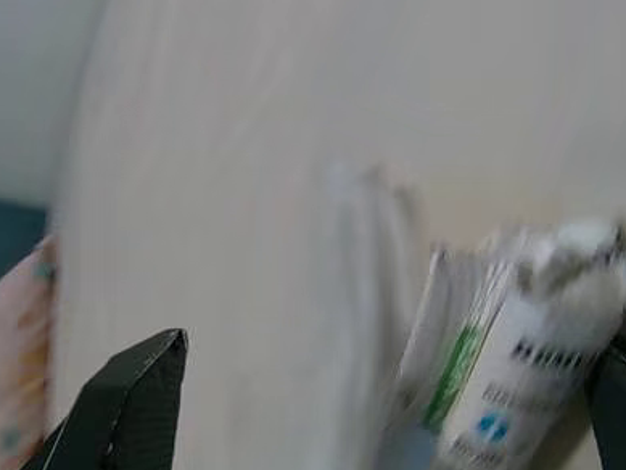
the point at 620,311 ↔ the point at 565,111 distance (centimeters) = 3.6
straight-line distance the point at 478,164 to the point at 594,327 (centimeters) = 4.6
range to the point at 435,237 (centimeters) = 13.7
